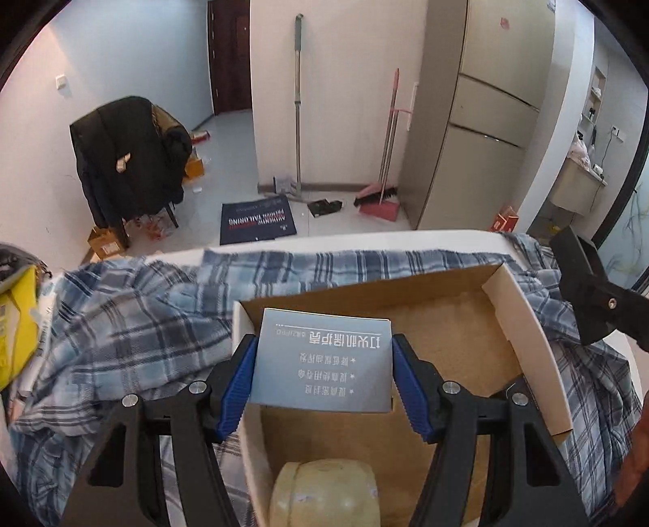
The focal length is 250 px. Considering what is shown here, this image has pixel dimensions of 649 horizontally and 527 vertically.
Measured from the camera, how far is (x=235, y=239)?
1.310m

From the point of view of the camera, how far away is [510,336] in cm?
18.7

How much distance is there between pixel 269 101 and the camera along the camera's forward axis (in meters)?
1.133

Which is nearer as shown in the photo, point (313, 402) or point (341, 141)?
point (313, 402)

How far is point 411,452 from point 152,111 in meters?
1.395

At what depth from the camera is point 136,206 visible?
38.41 inches

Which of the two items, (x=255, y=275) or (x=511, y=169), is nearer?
(x=255, y=275)

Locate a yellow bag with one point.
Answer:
(16,324)

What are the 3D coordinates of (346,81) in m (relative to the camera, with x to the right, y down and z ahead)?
(0.118, -1.046, 1.058)

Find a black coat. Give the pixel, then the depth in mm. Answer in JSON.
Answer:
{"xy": [126, 154], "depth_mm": 785}

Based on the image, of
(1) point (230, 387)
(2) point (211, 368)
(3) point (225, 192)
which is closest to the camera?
(1) point (230, 387)

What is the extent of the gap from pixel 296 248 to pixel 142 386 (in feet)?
0.666

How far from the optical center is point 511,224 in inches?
49.55

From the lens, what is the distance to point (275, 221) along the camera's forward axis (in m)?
1.411

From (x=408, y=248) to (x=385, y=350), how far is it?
0.609ft

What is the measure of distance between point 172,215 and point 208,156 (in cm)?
111.0

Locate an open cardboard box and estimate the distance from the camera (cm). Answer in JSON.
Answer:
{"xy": [523, 324], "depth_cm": 17.1}

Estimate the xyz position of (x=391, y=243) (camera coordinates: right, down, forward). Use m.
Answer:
(0.077, -0.035, 0.276)

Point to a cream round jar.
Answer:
(325, 501)

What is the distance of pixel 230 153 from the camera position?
2.111m

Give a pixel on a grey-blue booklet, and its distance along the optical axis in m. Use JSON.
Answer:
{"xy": [325, 361], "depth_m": 0.105}

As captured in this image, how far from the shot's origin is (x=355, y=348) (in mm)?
109
